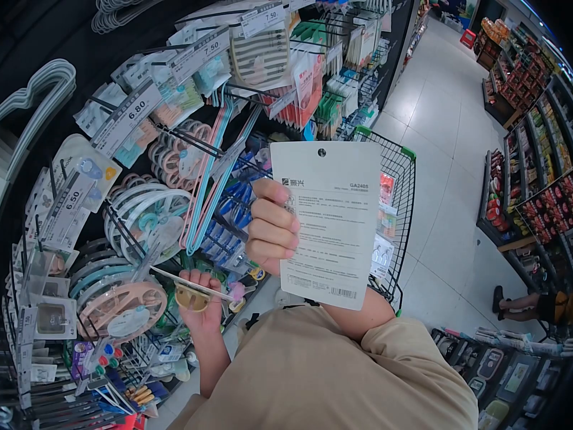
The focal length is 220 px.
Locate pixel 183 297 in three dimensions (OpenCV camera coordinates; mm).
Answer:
(-154, 125, 290)

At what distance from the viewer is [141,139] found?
0.397 m

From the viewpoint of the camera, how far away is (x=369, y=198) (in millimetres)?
184

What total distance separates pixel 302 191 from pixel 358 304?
5.47 inches

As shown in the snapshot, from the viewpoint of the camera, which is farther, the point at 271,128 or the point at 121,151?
the point at 271,128

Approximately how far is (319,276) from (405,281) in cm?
165.3

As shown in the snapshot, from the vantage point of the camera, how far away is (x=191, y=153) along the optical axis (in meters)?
0.614

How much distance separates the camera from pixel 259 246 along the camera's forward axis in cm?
21.6

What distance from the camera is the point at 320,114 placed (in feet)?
3.086

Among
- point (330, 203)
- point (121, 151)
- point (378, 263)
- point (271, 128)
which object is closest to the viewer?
point (330, 203)

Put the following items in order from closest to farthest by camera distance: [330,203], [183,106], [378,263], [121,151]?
[330,203], [121,151], [183,106], [378,263]

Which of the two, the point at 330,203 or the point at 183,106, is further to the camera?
the point at 183,106

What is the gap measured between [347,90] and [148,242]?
42.43 inches

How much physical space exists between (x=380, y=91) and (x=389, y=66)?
268 mm

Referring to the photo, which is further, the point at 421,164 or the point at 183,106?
the point at 421,164

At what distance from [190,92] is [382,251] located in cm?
87.4

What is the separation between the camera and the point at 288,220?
0.211 m

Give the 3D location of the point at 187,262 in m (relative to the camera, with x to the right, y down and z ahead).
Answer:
(-0.407, 0.195, 0.826)

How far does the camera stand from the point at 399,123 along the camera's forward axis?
1.982 meters

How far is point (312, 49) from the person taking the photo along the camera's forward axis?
21.26 inches

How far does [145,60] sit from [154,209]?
40.6 centimetres

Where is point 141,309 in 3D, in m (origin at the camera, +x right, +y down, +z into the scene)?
(-0.450, 0.299, 0.535)

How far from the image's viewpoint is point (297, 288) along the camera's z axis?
25.6 centimetres
